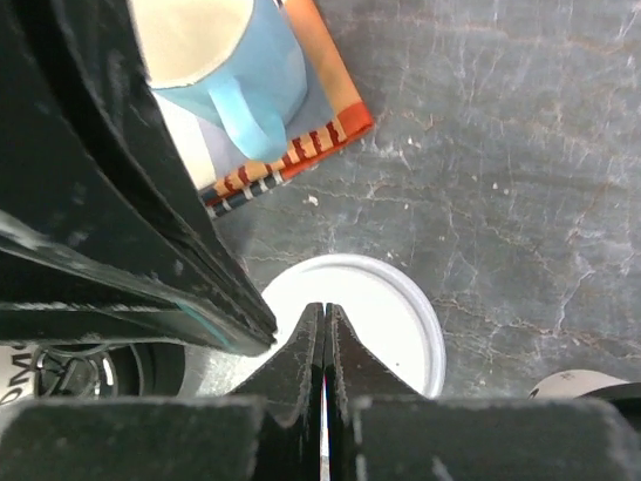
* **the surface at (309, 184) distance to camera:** 315 mm.
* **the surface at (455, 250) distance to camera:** 284 mm.
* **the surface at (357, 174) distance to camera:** 306 mm.
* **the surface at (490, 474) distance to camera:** 30 mm.
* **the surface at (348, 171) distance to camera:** 308 mm.
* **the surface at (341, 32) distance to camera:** 319 mm.
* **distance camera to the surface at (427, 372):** 187 mm.
